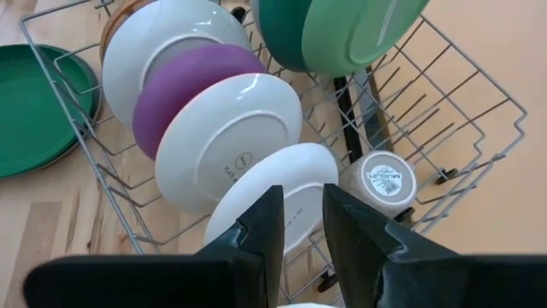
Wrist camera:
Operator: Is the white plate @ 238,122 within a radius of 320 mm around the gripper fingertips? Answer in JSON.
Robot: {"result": true}
